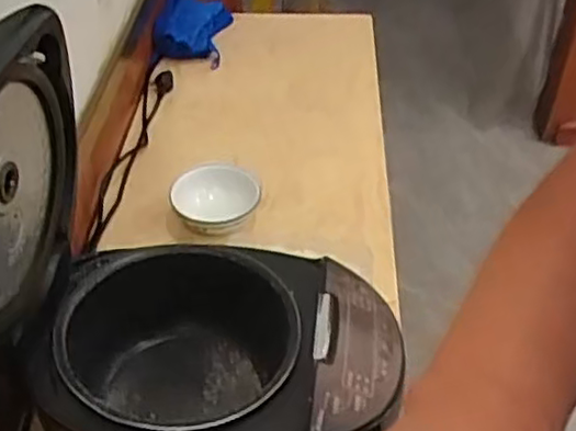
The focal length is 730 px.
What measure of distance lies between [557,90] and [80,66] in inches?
70.76

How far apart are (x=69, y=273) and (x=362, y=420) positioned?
1.016 ft

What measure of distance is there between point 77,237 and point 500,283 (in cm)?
65.8

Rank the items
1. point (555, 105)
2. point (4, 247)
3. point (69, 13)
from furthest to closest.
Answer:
point (555, 105) → point (69, 13) → point (4, 247)

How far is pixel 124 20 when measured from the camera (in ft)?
3.903

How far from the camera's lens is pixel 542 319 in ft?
1.224

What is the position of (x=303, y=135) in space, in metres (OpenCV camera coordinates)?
(0.024, -0.130, 1.194)

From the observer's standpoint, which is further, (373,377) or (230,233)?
(230,233)

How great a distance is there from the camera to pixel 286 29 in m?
1.408

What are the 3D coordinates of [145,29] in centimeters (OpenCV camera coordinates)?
(-26.5, -34.8, 133.9)

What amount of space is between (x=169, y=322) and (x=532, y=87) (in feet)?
7.252

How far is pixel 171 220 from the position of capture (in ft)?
3.218

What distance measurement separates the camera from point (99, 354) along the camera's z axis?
0.731 m

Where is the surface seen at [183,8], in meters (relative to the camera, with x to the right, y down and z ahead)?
(-0.193, -0.384, 1.337)

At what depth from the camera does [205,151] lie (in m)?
1.193

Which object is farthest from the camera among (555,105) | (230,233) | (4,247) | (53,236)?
(555,105)

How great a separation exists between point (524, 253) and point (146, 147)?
78.2 cm

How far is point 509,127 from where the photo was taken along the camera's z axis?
274.0 cm

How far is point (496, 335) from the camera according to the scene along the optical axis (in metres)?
0.371

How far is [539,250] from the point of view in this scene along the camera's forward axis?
0.405 metres

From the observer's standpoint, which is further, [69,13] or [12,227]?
[69,13]

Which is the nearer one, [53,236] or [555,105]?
[53,236]

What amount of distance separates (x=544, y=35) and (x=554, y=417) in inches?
91.54
